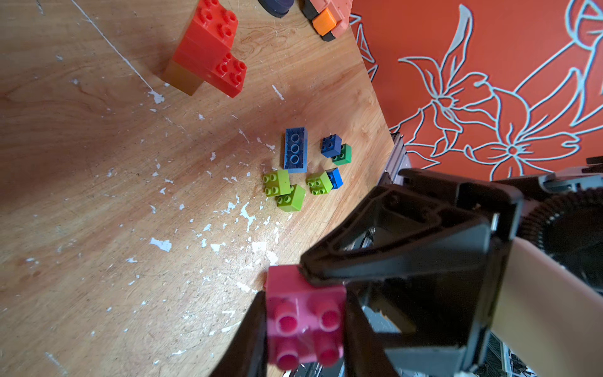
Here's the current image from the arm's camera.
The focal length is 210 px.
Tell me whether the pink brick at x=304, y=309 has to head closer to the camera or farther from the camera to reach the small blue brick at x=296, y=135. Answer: farther
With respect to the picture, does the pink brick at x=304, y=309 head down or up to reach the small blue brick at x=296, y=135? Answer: up
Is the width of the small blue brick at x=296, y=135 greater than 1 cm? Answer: Yes.
